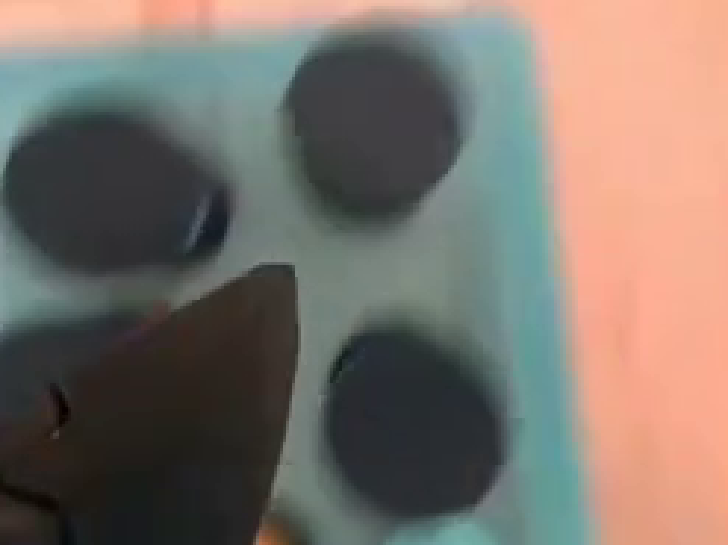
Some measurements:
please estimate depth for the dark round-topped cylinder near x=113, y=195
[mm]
Somewhere near 228 mm.
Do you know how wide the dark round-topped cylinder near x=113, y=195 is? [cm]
Approximately 5.2 cm.
